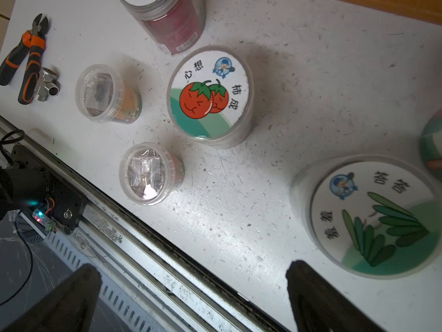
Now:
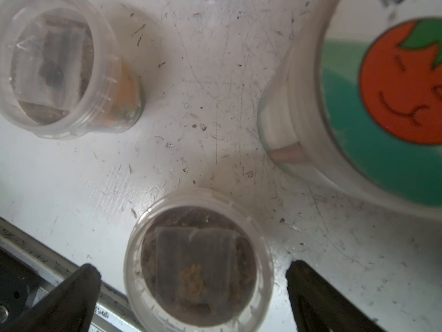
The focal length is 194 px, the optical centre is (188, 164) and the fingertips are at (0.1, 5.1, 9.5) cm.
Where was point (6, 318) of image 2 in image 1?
[71, 216]
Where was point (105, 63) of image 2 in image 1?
[118, 92]
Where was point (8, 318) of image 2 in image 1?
[72, 217]
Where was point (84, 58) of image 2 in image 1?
[110, 90]
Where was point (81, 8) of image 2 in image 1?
[110, 72]
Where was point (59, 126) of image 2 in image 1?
[100, 116]
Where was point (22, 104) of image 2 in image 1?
[87, 108]
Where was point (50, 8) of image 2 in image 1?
[99, 71]
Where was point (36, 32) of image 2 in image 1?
[94, 80]
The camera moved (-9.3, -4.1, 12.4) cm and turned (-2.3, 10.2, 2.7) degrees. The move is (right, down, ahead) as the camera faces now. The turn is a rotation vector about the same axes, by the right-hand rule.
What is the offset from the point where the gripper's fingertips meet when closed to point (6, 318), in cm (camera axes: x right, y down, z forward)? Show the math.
Match in image 1: (71, 216)
Lens distortion: small
Corrected for the turn = (71, 216) rotated by (2.3, -10.2, -2.7) degrees = (22, 221)
Disparity in y = 221 - 318 = -97 px
Pixels from centre = 221 - 164 = 57 px
Depth = (focal length * move down - pixels from centre * move ahead) / disparity = (194 * (-4.1) - 57 * 12.4) / (-97) = (-795.4 - 706.8) / (-97) = -1502.2 / (-97) = 15.5 cm
Right of the camera ~ -14.6 cm
Down from the camera ~ 11.5 cm
Offset = (right, down, depth) - fingertips = (-14.6, 11.5, 15.5) - (0.1, 5.1, 9.5) = (-14.7, 6.4, 6.0) cm
Between the fingers? no
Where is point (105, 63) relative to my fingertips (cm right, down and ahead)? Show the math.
Match in image 1: (118, 92)
Lens distortion: small
Corrected for the turn = (118, 92) rotated by (2.3, -10.2, -2.7) degrees = (70, 81)
Disparity in x = 70 - 105 = -35 px
Pixels from centre = 70 - 188 = -118 px
Depth = (focal length * move right - pixels from centre * move ahead) / disparity = (194 * (-9.3) - (-118) * 12.4) / (-35) = (-1804.2 - (-1463.2)) / (-35) = -341 / (-35) = 9.7 cm
Right of the camera ~ -4.2 cm
Down from the camera ~ -4.7 cm
Offset = (right, down, depth) - fingertips = (-4.2, -4.7, 9.7) - (0.1, 5.1, 9.5) = (-4.3, -9.8, 0.2) cm
Between the fingers? no
